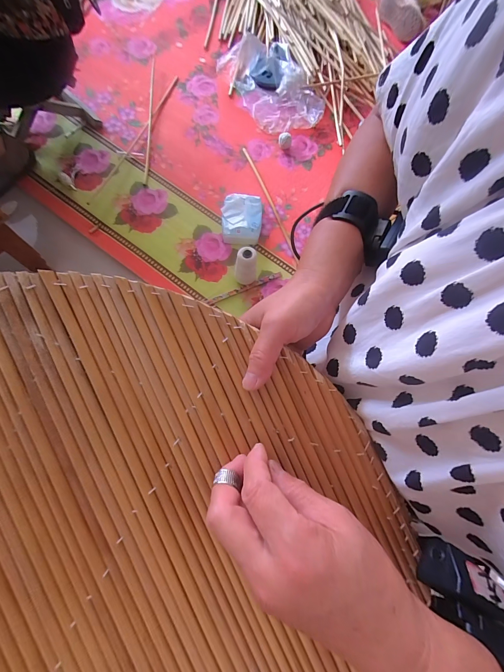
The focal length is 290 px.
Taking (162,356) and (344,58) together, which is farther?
(344,58)

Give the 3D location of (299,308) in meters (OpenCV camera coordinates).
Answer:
(0.037, -0.021, 0.223)

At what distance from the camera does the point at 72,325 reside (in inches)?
8.08

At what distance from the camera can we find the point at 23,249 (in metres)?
0.63

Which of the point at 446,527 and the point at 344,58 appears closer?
the point at 446,527

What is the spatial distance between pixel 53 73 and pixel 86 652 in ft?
3.37

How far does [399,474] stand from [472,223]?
0.19 meters

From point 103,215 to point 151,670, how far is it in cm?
90.7

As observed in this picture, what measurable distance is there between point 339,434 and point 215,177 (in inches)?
34.03

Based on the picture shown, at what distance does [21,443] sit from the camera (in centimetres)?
18.8

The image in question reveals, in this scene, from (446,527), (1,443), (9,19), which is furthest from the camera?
(9,19)

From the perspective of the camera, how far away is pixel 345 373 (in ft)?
0.79

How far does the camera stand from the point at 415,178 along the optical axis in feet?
0.72

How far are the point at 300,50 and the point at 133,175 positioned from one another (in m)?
0.70

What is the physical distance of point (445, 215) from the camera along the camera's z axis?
17.9 cm

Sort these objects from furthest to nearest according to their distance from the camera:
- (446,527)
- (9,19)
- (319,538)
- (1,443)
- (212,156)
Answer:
(212,156) > (9,19) > (446,527) > (1,443) > (319,538)

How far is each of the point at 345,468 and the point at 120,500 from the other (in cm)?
17.4

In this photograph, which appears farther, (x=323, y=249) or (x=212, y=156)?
(x=212, y=156)

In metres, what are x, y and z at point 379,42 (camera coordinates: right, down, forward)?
(0.458, -1.052, 1.022)

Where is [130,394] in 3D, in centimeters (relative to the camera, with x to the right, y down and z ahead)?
(-8.9, 4.3, 20.8)

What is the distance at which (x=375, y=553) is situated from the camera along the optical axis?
0.16 metres

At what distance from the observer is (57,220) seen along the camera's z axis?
821mm

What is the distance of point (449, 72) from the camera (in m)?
0.17
